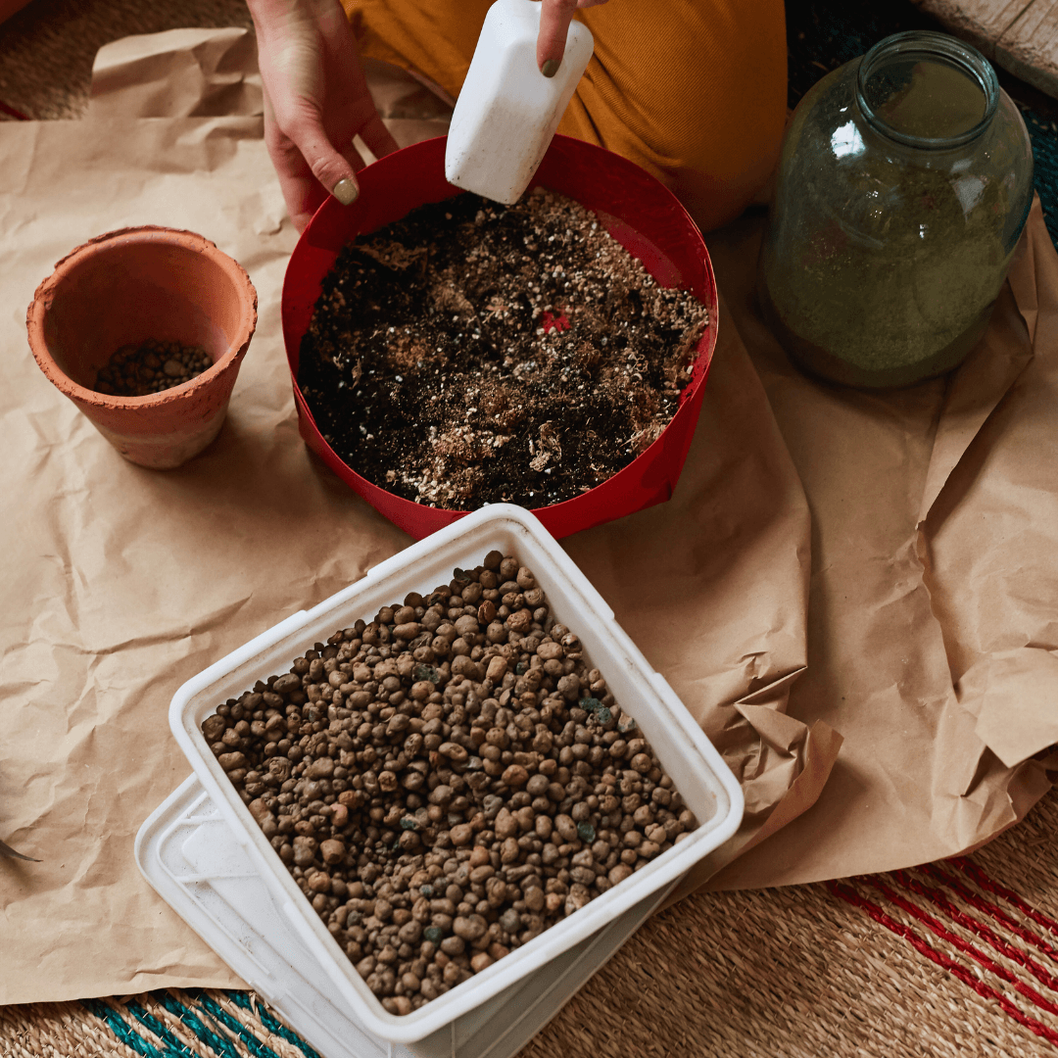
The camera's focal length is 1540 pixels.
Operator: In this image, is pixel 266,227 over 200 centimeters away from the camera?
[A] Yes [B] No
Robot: B
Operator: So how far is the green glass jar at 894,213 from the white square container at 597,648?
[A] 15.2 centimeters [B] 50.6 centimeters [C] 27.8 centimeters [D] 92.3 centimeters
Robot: C
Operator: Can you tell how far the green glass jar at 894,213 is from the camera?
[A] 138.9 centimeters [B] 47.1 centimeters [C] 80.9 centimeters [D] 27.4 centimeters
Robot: C
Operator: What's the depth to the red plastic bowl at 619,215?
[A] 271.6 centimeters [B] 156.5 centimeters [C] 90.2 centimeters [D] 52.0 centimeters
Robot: C
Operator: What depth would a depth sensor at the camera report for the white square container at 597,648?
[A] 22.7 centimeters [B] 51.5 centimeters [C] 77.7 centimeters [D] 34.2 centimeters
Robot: C
